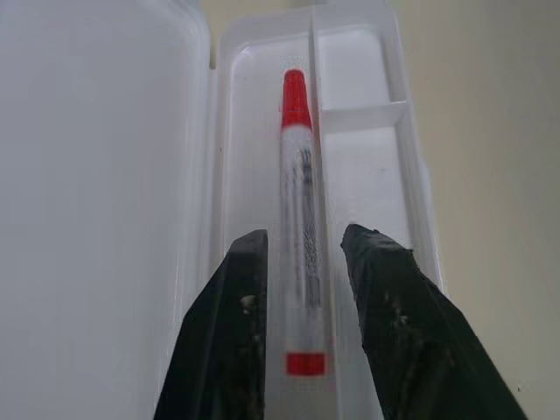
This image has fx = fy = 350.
sensor-to-point at (369,331) distance - 3.1 inches
sensor-to-point at (331,201) distance - 5.5 inches
proximity winner the point at (287,247) vs the point at (220,94) - The point at (287,247)
